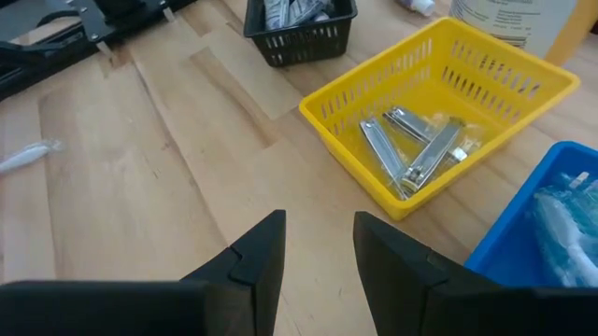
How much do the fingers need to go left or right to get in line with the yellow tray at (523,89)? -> 15.7 cm to the right.
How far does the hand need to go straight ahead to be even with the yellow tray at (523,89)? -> 13.4 cm.
